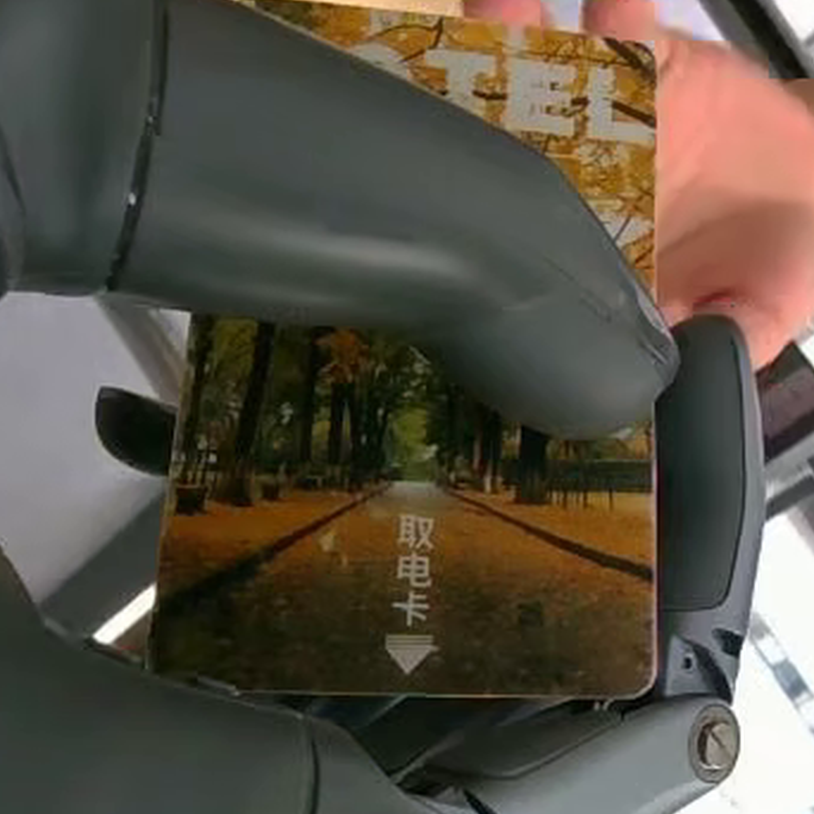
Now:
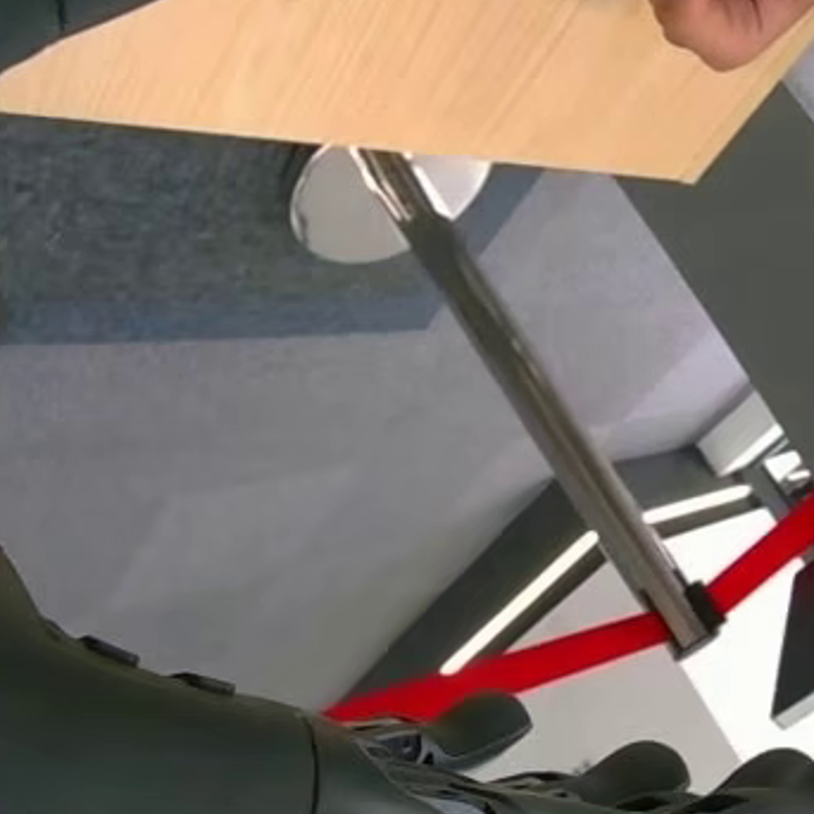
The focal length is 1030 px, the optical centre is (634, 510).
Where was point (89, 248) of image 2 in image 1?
out of view
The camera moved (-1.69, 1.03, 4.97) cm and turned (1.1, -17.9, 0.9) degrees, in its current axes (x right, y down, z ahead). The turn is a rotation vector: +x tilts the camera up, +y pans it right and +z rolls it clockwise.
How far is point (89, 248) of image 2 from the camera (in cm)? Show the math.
In image 1: out of view, so can't triangulate
Estimated depth ≈ 143.4 cm
